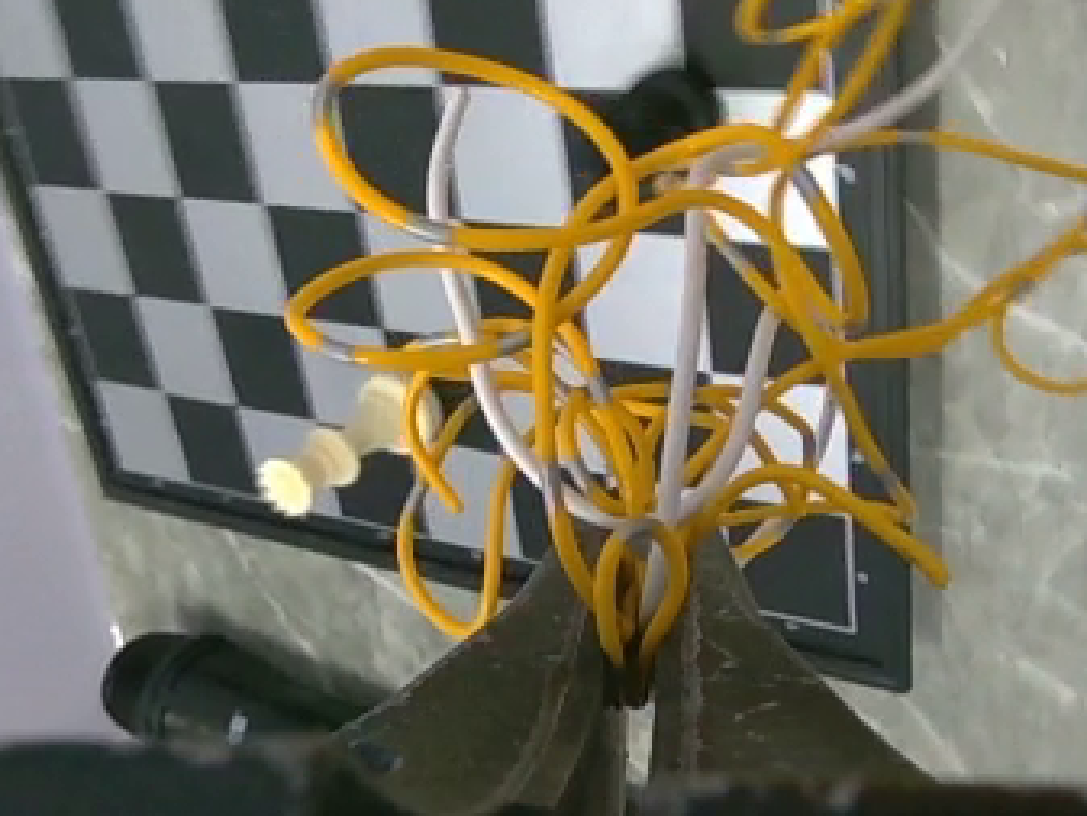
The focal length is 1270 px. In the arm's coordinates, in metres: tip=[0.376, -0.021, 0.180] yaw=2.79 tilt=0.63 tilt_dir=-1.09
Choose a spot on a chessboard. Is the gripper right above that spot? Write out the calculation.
Chessboard: at (266, 30)
Going straight down, the gripper lands at: (1051, 169)
Offset right in the image ≈ -0.209 m
Offset up in the image ≈ 0.014 m
Image right, in the arm's axes = (cos(yaw), sin(yaw)) = (cos(2.79), sin(2.79)) = (-0.939, 0.344)
Image up, in the arm's axes = (-sin(yaw), cos(yaw)) = (-0.344, -0.939)
Move = offset right × image right + offset up × image up = -0.209 × (-0.939, 0.344) + 0.014 × (-0.344, -0.939) = (0.191, -0.085) m
Goal = tip + move = (0.376, -0.021) + (0.191, -0.085) = (0.567, -0.106) m
Distance to move = √(0.191² + (-0.085)²) = 0.209 m
Lined up (within 0.02 m)? 0.209 ≥ 0.02, so no
